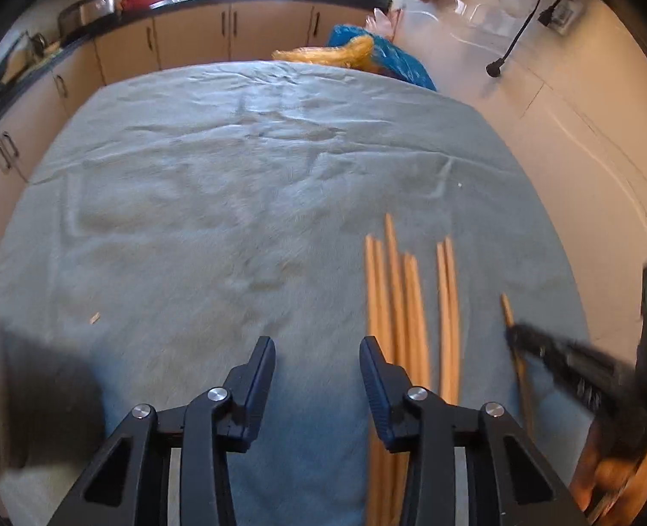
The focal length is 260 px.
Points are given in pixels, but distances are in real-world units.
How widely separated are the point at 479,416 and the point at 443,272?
14.1cm

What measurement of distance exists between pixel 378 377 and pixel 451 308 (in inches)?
4.58

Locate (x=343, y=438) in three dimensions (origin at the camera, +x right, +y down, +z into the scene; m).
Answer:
(0.012, 0.098, 0.124)

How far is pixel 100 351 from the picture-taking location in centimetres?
11.4

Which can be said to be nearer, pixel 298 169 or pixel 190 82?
pixel 298 169

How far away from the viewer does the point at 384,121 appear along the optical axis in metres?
0.271

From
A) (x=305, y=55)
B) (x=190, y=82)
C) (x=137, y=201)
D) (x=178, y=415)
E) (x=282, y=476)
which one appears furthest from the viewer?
(x=305, y=55)

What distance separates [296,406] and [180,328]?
0.266ft

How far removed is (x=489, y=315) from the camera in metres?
0.179

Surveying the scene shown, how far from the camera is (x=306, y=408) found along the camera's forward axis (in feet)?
0.424

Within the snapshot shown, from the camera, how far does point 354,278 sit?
6.74 inches

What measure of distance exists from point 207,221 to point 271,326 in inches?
3.38

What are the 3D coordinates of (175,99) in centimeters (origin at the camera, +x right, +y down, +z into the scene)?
(-17.8, -20.2, 23.7)

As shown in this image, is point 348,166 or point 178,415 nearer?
point 178,415

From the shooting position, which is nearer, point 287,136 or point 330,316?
point 330,316

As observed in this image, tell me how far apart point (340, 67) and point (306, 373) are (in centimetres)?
73.9

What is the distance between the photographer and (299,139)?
22.6 cm

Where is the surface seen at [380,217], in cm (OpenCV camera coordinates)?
(4.4, -3.5, 19.9)

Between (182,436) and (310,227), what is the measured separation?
150 mm

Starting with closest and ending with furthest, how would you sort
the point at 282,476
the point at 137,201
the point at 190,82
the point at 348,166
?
the point at 282,476
the point at 137,201
the point at 348,166
the point at 190,82

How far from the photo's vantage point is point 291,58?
0.541m

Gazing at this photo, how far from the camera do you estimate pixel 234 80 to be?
0.270 meters

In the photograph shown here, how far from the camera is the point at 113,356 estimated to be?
0.380ft
